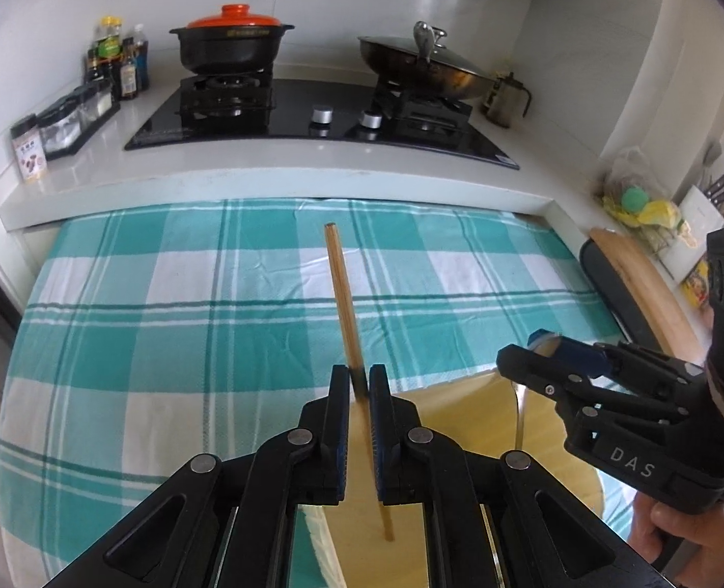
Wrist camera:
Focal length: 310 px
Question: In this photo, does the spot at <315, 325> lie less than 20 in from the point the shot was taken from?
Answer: Yes.

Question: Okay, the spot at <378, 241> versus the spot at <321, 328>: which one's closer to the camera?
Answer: spot at <321, 328>

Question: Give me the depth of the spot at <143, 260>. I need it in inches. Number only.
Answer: 12.1

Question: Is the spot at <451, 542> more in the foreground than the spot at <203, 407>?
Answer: Yes.

